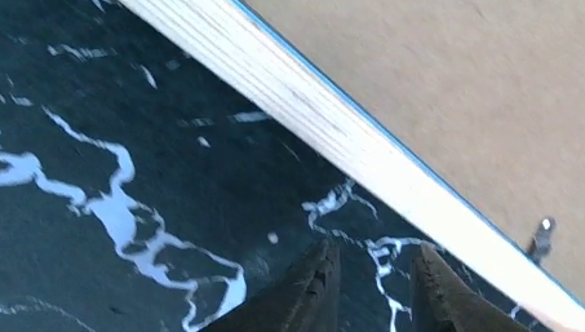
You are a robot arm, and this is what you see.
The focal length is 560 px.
> Does the spot at pixel (112, 314) fall at a range of less than 400 millimetres from the camera?
Yes
> i need the depth for the spot at pixel (112, 249)
Give it in millimeters. Digits only.
161
> Where along the depth axis is the spot at pixel (199, 18), counting from the camera (millimeters)? Digits only.
118
> Say the depth of the spot at pixel (408, 101). Give it in millimeters. Digits only.
151
> Which one's further back, the spot at pixel (459, 202) or the spot at pixel (309, 111)?
spot at pixel (459, 202)
